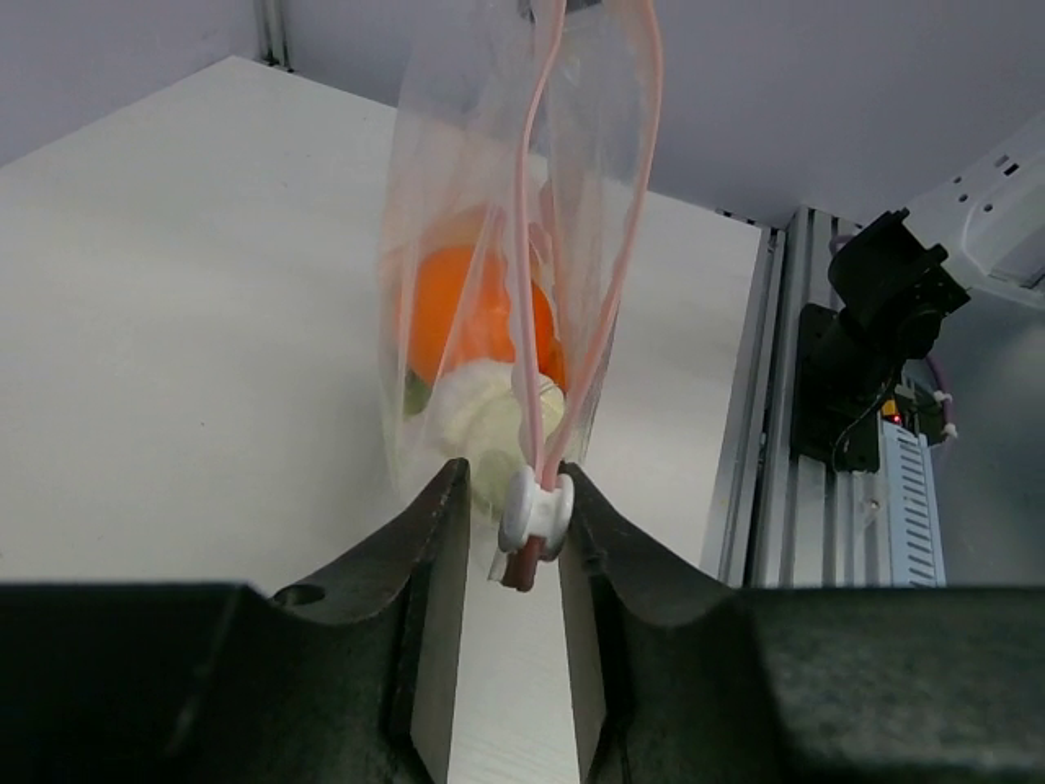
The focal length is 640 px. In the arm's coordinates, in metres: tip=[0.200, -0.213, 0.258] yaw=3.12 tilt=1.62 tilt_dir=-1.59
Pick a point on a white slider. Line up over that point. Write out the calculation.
White slider: pixel (536, 510)
Going straight down, the gripper lands at: (450, 759)
Gap right in the image ≈ 0.000 m
Gap up in the image ≈ -0.023 m (measured parallel to the ground, though from here the point appears above the landing spot)
Image right, in the arm's axes = (cos(yaw), sin(yaw)) = (cos(3.12), sin(3.12)) = (-1.000, 0.022)
Image up, in the arm's axes = (-sin(yaw), cos(yaw)) = (-0.022, -1.000)
Move = gap right × image right + gap up × image up = 0.000 × (-1.000, 0.022) + (-0.023) × (-0.022, -1.000) = (0.001, 0.023) m
Goal = tip + move = (0.200, -0.213) + (0.001, 0.023) = (0.201, -0.190) m
Length of the move = √(0.001² + 0.023²) = 0.023 m
Lined up to begin with (within 0.02 m)? 0.023 ≥ 0.02, so no
